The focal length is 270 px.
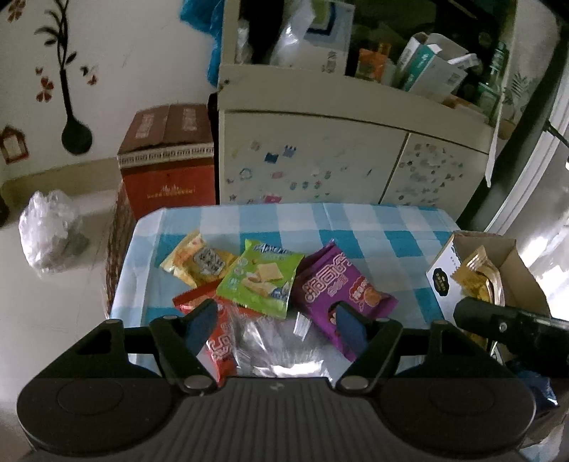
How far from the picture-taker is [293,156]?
1.124ft

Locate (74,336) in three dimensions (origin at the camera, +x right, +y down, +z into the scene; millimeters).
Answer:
(-475, 216, 457)

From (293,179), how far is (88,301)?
1.851 ft

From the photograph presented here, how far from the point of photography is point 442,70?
0.250m

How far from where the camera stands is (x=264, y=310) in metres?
0.243

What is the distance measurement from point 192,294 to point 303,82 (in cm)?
26.6

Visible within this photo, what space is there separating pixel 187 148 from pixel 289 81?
0.949 feet

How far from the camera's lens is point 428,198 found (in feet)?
1.459

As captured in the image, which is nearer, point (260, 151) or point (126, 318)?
point (126, 318)

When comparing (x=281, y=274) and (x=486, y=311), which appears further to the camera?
(x=281, y=274)

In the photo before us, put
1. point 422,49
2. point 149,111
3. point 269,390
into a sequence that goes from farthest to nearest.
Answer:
1. point 149,111
2. point 422,49
3. point 269,390

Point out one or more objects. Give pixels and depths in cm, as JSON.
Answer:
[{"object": "loose packets", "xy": [263, 277], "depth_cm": 26.2}]

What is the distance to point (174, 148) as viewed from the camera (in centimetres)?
47.3

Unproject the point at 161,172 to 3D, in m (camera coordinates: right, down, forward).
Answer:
(-0.241, -0.148, 0.500)

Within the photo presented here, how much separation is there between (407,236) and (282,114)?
26.4 centimetres

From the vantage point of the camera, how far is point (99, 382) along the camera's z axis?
0.052m

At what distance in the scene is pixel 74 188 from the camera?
74.9 centimetres

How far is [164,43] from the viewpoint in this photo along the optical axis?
517mm
